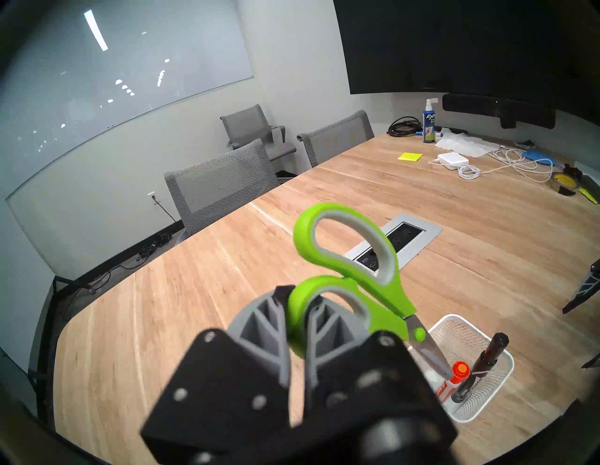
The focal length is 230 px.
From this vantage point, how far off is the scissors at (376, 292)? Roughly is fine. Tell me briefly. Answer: Looks like 0.12 m.
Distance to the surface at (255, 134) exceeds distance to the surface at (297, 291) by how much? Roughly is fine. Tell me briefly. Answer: Depth difference is 2.20 m.
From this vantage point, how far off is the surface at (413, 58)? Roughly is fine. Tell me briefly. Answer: I'd estimate 0.89 m.
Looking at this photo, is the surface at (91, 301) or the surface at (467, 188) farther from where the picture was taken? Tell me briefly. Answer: The surface at (91, 301).
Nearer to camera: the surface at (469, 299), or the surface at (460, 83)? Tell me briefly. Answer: The surface at (469, 299) is nearer the lens.
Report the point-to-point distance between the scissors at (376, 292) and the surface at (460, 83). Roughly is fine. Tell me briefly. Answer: Roughly 1.11 m.
